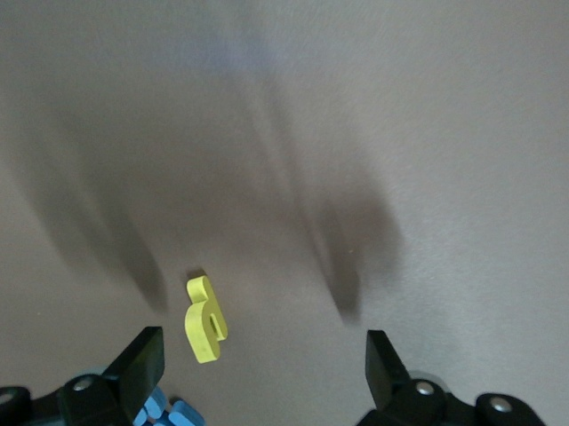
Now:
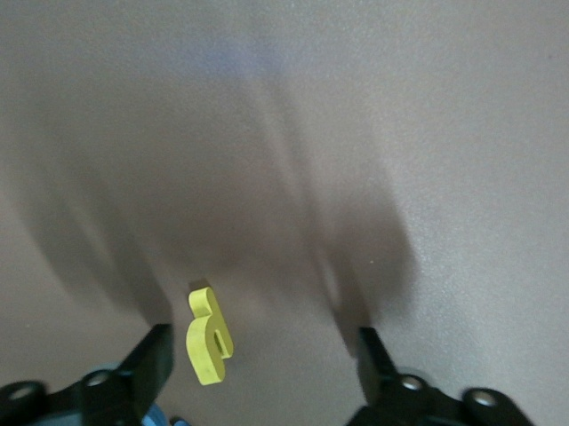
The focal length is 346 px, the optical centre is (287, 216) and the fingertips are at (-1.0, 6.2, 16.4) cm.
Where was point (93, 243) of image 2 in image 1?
[98, 232]
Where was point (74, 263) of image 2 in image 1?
[79, 250]
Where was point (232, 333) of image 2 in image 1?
[226, 316]
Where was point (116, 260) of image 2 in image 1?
[119, 248]
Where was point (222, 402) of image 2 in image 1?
[219, 380]
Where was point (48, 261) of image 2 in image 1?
[55, 247]
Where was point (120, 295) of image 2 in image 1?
[122, 281]
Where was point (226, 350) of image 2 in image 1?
[221, 332]
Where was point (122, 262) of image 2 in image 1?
[124, 249]
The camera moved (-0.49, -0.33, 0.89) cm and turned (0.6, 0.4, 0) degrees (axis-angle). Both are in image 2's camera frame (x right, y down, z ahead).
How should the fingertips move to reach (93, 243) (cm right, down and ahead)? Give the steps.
In image 1: (98, 232)
Lens distortion: small
Without the rotation = (98, 232) rotated by (-0.6, -0.4, 0) degrees = (95, 236)
Shift in y = 236 − 243 = -7 px, too small to triangulate
Depth ≈ 14.6 cm
Right of the camera = (x − centre x) × depth / focal length = (93 − 287) × 14.6 / 346 = -8.2 cm
Down from the camera = (y − centre y) × depth / focal length = (243 − 216) × 14.6 / 346 = 1.1 cm
From the fingertips = (right, down, depth) − fingertips = (-8.2, 1.1, 14.6) − (-1.0, 6.2, 16.4) = (-7.2, -5.1, -1.8) cm
If I closed now, would that point be between the fingertips? no
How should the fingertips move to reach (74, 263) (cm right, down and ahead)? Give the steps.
In image 1: (79, 250)
Lens distortion: small
Without the rotation = (79, 250) rotated by (-0.6, -0.4, 0) degrees = (75, 254)
Shift in y = 254 − 263 = -9 px, too small to triangulate
Depth ≈ 14.9 cm
Right of the camera = (x − centre x) × depth / focal length = (74 − 287) × 14.9 / 346 = -9.2 cm
Down from the camera = (y − centre y) × depth / focal length = (263 − 216) × 14.9 / 346 = 2.0 cm
From the fingertips = (right, down, depth) − fingertips = (-9.2, 2.0, 14.9) − (-1.0, 6.2, 16.4) = (-8.2, -4.2, -1.5) cm
If I closed now, would that point be between the fingertips? no
